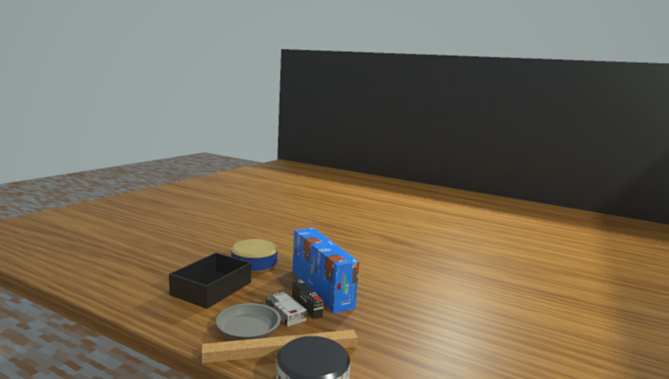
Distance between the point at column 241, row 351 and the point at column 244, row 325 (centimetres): 7.0cm
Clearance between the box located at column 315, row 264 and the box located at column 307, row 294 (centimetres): 2.1cm
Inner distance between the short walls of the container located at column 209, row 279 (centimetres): 10.2cm
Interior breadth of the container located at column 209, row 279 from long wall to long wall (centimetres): 7.2cm
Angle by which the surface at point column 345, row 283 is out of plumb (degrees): 0 degrees
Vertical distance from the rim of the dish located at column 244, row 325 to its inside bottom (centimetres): 1.1cm
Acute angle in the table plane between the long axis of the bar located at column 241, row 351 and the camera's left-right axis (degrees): 16 degrees
